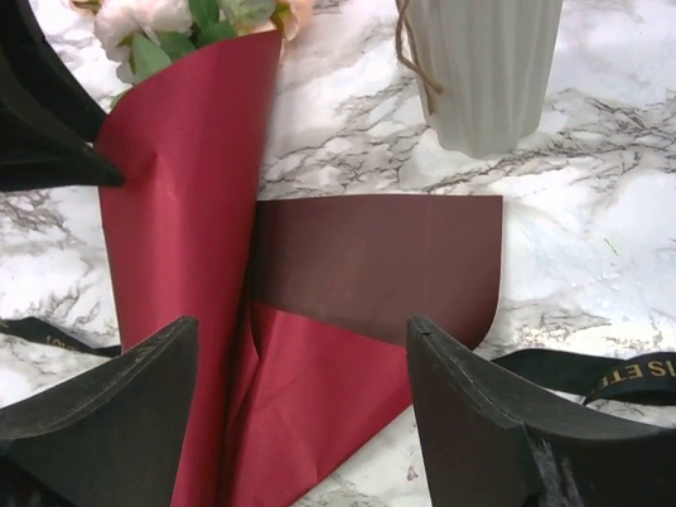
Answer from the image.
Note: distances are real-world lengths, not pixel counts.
distance from the spot at (x=497, y=117) to the spot at (x=370, y=336) is roughly 16.3 cm
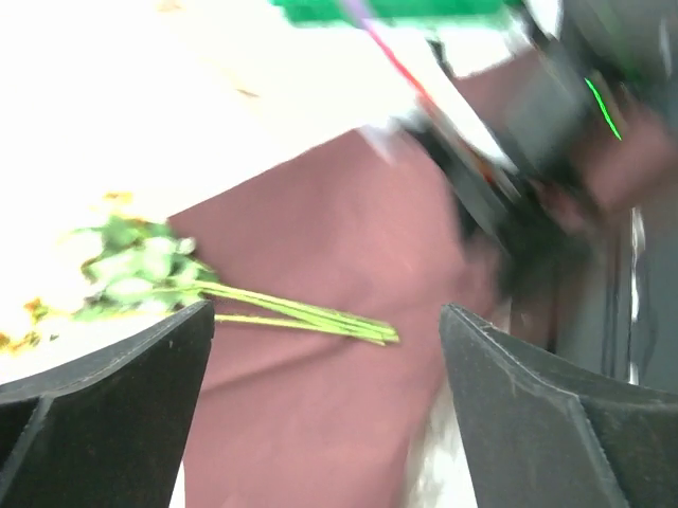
distance from the spot at (x=140, y=287) to the spot at (x=466, y=322) is roughly 45.3 cm
